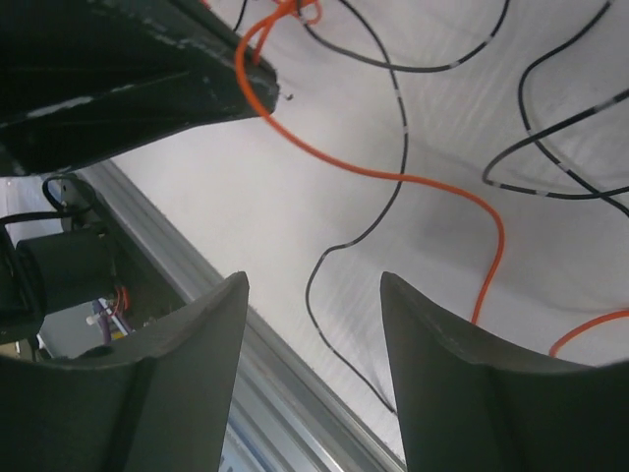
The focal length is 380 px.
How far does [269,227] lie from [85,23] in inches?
5.19

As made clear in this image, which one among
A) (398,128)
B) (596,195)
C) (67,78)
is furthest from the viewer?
(398,128)

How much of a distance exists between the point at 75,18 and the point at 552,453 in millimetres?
127

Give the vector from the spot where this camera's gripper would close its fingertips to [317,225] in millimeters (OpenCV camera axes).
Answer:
(2, -25, 42)

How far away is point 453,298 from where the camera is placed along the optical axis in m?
0.157

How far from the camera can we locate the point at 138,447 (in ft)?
0.214

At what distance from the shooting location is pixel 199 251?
0.259 m

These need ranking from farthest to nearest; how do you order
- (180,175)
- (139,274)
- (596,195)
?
(139,274), (180,175), (596,195)

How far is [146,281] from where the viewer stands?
30.3 cm

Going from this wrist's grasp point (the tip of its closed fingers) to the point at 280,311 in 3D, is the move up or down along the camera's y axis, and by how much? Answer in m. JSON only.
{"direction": "down", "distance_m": 0.023}

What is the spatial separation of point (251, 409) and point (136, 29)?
23.5 centimetres

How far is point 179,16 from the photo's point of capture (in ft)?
0.324

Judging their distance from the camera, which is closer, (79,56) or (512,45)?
(79,56)

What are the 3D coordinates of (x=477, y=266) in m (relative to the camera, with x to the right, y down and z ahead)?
(0.063, 0.010, 0.149)

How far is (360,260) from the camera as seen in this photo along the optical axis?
0.181m

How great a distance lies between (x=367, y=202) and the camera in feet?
0.566

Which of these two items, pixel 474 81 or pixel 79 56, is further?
pixel 474 81

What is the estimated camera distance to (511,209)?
13.8cm

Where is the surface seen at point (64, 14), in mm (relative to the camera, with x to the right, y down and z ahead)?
(-60, -54, 90)

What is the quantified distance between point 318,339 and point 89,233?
0.741 ft

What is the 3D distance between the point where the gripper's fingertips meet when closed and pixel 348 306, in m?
0.047

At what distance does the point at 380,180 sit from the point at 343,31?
0.213 feet

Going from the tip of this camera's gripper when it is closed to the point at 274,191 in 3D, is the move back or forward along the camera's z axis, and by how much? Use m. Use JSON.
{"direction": "forward", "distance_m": 0.055}

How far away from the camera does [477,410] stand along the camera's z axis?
0.201 ft

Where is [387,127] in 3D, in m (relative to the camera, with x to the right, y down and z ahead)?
(0.030, -0.047, 0.160)

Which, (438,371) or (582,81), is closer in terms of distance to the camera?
(438,371)

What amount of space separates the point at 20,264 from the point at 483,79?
1.033 ft
